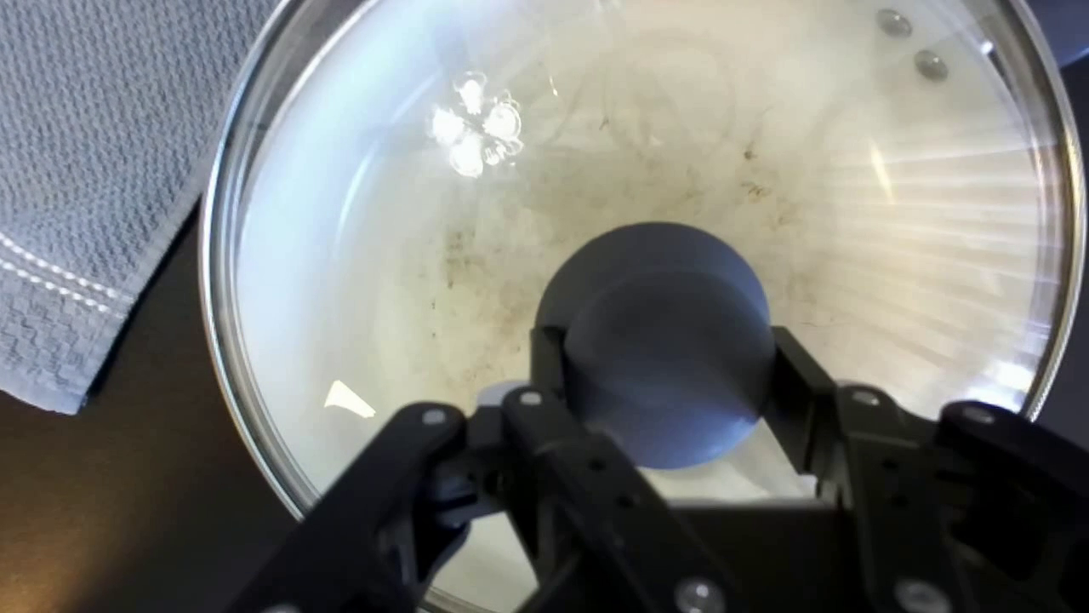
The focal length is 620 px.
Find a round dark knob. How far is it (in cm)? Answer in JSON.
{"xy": [667, 354], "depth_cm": 14.9}
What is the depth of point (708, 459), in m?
0.15
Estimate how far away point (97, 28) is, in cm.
24.7
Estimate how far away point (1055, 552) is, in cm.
10.0
